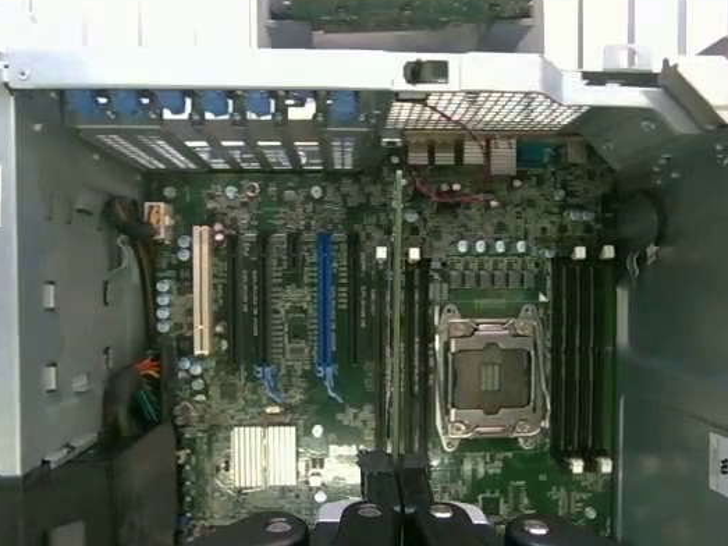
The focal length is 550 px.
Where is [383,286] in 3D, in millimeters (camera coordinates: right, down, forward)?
(14, 9, 381)

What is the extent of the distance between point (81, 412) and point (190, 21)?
0.918 feet

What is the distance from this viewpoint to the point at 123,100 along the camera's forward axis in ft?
0.842

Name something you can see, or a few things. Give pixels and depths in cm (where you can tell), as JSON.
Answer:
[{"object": "CPU socket", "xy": [490, 375], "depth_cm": 38.0}, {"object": "motherboard", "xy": [304, 307], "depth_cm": 38.0}, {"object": "ram", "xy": [400, 307]}]

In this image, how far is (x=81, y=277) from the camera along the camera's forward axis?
289mm

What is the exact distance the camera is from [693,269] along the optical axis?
298 millimetres

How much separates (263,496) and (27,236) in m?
0.231

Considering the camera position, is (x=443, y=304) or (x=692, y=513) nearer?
(x=692, y=513)

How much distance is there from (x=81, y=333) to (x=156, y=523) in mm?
122

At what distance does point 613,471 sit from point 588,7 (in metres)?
0.343

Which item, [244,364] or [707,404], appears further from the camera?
[244,364]

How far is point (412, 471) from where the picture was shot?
5.30 inches

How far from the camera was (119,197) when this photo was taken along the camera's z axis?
0.322 m

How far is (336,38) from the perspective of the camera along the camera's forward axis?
391mm

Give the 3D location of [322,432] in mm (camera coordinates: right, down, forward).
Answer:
(-29, 111, 378)

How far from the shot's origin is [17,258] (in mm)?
232

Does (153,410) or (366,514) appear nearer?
(366,514)

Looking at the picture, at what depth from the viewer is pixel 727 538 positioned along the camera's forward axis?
260 mm
